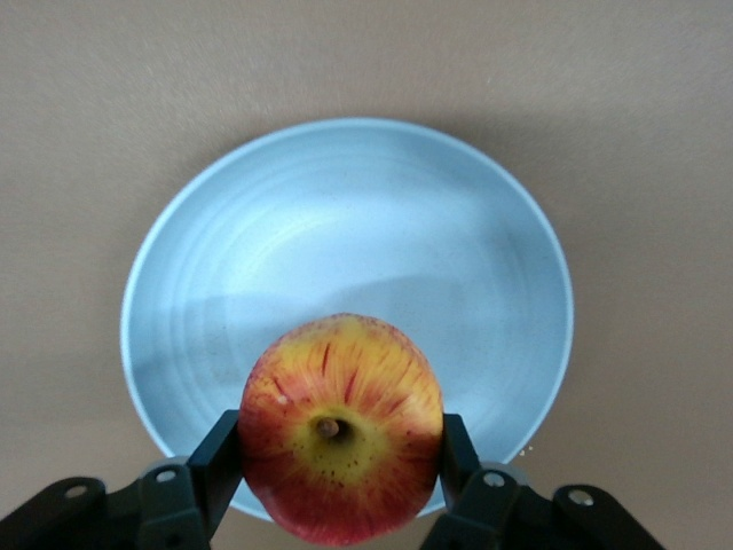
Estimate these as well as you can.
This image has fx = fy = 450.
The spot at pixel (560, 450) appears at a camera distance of 260 mm.
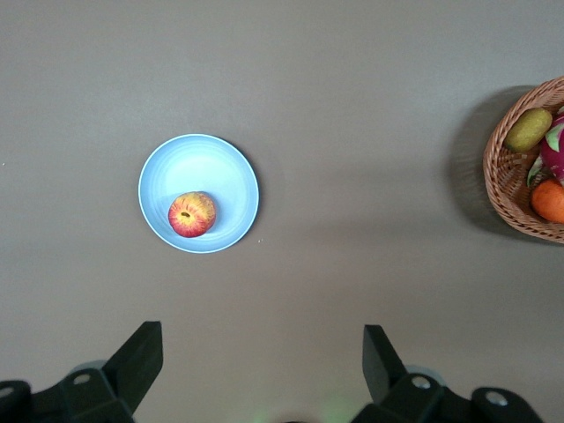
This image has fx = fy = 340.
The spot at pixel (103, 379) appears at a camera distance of 105 mm.
